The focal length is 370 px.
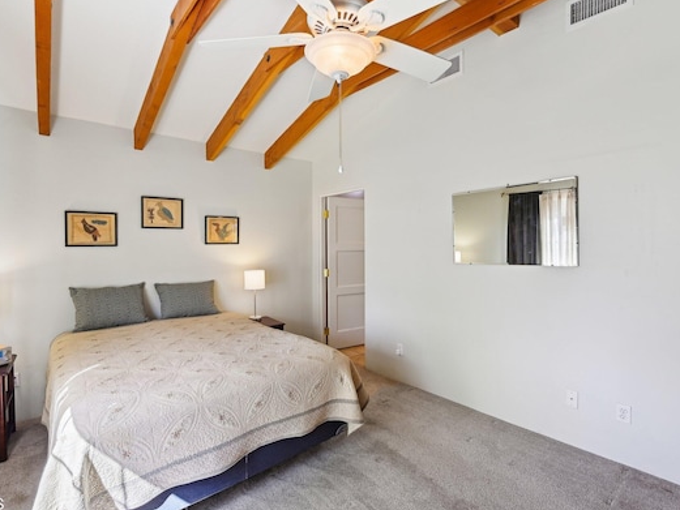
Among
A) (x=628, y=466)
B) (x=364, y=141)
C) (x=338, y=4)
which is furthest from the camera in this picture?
(x=364, y=141)

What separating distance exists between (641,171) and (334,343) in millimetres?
3712

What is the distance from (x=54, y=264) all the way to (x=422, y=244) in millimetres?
3356

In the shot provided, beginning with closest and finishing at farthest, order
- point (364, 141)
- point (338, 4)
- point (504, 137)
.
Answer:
point (338, 4) → point (504, 137) → point (364, 141)

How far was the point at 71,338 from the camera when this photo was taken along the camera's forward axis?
9.49ft

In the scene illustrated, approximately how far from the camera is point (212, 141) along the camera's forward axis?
406 centimetres

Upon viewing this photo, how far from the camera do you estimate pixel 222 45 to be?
5.88 ft

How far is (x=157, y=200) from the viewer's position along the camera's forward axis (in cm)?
380

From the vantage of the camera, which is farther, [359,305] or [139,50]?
[359,305]

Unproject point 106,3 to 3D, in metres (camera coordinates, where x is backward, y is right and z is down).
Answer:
(-2.33, -1.52, -1.63)

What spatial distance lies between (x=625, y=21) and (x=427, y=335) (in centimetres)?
267

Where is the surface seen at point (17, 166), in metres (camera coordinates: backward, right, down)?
(-3.05, -2.74, -0.75)

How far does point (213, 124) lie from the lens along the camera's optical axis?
3.88 meters

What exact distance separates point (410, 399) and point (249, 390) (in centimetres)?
186

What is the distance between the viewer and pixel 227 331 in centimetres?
306

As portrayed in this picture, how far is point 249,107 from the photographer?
3367 mm

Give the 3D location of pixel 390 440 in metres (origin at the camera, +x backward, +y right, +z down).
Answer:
(-2.69, 0.36, 1.33)

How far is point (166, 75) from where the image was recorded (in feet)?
9.04

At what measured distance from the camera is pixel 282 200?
481cm

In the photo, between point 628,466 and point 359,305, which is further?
point 359,305

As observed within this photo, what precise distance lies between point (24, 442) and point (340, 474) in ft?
7.69

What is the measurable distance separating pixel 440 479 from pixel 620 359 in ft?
4.47
